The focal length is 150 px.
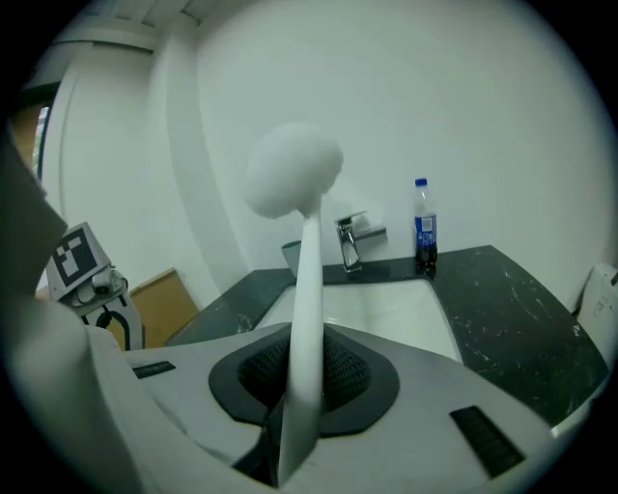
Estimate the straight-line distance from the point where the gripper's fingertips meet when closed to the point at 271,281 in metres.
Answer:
0.52

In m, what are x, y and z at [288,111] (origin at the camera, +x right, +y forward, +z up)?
(-0.079, 0.426, 0.499)

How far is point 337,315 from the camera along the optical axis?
352mm

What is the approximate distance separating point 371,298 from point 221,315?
0.50 m

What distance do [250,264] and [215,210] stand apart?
329mm

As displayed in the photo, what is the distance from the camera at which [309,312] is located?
9.6 cm

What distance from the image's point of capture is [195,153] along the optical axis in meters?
0.54

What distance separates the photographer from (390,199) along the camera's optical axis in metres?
0.43

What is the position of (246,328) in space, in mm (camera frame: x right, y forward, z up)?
(-177, 360, -234)

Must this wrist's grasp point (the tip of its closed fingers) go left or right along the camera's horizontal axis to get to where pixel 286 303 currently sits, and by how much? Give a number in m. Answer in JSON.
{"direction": "left", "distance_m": 0.066}

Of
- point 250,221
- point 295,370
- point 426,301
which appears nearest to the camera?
point 295,370

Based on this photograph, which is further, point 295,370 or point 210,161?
point 210,161

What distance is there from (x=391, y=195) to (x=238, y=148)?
646mm

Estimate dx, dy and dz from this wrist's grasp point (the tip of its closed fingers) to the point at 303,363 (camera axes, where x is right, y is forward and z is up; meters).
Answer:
(0.003, -0.033, -0.018)

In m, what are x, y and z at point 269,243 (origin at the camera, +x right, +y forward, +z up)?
(-0.182, 0.658, 0.009)

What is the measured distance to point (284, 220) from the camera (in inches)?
23.31

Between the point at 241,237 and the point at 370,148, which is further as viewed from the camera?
the point at 241,237

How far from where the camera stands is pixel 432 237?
0.36 metres

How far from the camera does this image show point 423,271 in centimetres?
38.2

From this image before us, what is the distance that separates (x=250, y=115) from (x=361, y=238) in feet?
2.23

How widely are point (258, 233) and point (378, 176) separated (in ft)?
1.79

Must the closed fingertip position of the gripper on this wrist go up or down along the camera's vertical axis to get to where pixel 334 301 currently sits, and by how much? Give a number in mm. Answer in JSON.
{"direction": "down", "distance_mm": 109}

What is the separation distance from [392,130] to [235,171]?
2.113 ft

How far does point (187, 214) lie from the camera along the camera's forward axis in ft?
1.72

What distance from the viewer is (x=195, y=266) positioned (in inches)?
24.13

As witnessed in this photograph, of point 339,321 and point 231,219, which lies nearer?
point 339,321

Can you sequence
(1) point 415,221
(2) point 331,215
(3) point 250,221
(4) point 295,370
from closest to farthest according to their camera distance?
(4) point 295,370, (1) point 415,221, (2) point 331,215, (3) point 250,221
